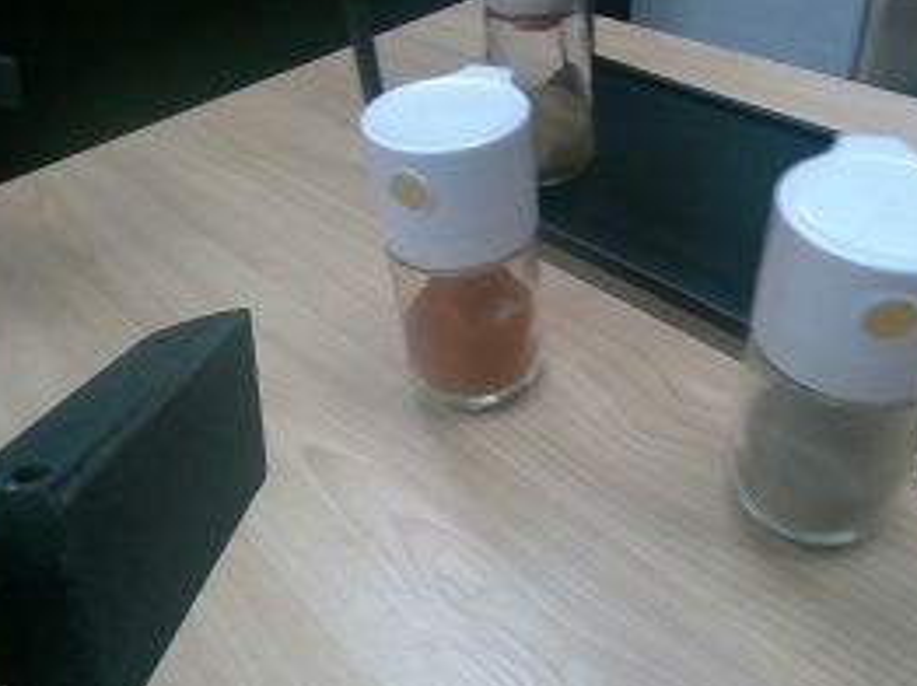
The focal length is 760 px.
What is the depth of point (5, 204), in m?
0.49
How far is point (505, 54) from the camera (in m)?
0.40
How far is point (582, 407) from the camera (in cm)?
32.4
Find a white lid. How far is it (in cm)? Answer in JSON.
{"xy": [449, 131], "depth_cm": 26.7}
